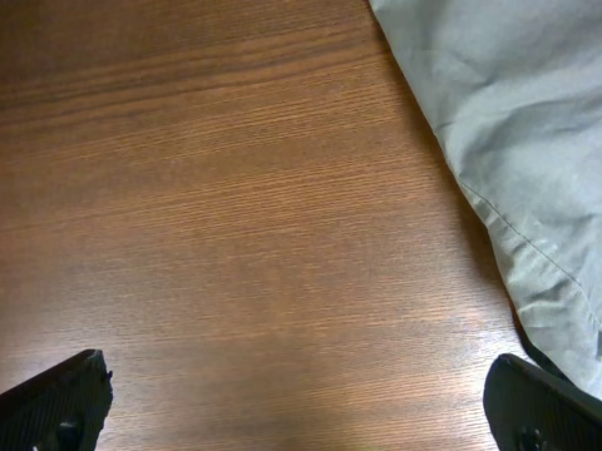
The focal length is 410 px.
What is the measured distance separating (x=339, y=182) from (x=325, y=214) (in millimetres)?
25

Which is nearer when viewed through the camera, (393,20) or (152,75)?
(393,20)

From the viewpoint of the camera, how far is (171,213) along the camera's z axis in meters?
0.298

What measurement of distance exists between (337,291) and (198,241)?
10.8 cm

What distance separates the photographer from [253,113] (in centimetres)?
28.1

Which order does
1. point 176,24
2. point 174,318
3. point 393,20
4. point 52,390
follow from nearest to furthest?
point 52,390 < point 393,20 < point 176,24 < point 174,318

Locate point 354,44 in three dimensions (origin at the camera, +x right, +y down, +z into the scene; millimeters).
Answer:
(35, -120, 268)

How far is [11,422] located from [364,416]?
283mm

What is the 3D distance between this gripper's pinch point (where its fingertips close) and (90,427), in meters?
0.046

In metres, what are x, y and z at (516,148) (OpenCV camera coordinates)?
(0.120, -0.043, 0.227)

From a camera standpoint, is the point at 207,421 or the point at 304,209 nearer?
the point at 304,209

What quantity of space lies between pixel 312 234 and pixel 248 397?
5.41 inches

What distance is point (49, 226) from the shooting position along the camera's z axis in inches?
12.23

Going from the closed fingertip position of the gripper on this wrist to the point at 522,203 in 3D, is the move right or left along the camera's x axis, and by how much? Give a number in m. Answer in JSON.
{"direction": "right", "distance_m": 0.124}

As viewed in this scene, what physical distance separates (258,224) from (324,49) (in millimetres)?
127

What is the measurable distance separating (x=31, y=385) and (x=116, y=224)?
25.1 centimetres

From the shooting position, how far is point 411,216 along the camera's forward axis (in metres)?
0.280

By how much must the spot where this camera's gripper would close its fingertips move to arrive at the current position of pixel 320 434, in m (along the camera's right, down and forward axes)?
(0.016, 0.125, 0.216)

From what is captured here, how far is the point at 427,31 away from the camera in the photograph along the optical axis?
0.233 m

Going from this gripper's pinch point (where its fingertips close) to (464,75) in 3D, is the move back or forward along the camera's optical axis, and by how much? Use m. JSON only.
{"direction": "forward", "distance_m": 0.133}

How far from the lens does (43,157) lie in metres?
0.303

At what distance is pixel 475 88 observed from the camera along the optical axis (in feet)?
0.743

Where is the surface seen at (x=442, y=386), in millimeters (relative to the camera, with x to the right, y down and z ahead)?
(102, 117, 295)

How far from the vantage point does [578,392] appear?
0.241ft

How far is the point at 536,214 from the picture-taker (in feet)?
0.738

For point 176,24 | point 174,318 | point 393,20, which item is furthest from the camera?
point 174,318
